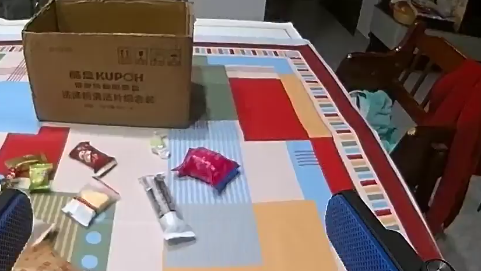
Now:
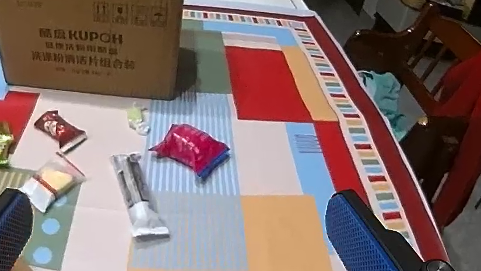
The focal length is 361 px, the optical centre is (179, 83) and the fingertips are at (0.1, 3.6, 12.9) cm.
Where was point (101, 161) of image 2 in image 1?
[132, 182]
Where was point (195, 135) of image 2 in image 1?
[210, 155]
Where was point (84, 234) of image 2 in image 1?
[123, 242]
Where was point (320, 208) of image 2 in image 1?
[320, 210]
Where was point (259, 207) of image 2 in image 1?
[269, 211]
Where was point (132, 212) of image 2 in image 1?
[163, 221]
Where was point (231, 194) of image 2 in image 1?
[244, 202]
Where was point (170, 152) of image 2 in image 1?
[190, 171]
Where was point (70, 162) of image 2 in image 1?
[105, 184]
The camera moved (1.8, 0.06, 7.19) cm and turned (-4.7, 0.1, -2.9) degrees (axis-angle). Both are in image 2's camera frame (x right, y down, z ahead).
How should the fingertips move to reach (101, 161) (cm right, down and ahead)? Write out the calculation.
In image 1: (132, 182)
Lens distortion: small
Without the rotation = (132, 182) rotated by (4.7, -0.1, 2.9) degrees = (128, 148)
Parallax in x = 128 - 101 = 27 px
Pixels from centre = 128 - 179 = -51 px
Depth = (focal length * move right - pixels from centre * move ahead) / parallax = (361 * 1.8 - (-51) * 7.19) / 27 = (649.8 - (-366.69)) / 27 = 1016.49 / 27 = 37.6 cm
Right of the camera ≈ -8.4 cm
Down from the camera ≈ 8.4 cm
From the fingertips = (right, down, depth) - fingertips = (-8.4, 8.4, 37.6) - (0.1, 3.6, 12.9) = (-8.5, 4.8, 24.7) cm
Between the fingers? no
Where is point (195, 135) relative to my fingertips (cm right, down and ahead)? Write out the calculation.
In image 1: (210, 155)
Lens distortion: too large to triangulate
Estimated depth ≈ 37.0 cm
Right of the camera = (x - centre x) * depth / focal length = (195 - 179) * 37.0 / 361 = 1.6 cm
Down from the camera = (y - centre y) * depth / focal length = (135 - 83) * 37.0 / 361 = 5.3 cm
From the fingertips = (right, down, depth) - fingertips = (1.6, 5.3, 37.0) - (0.1, 3.6, 12.9) = (1.5, 1.7, 24.1) cm
Between the fingers? no
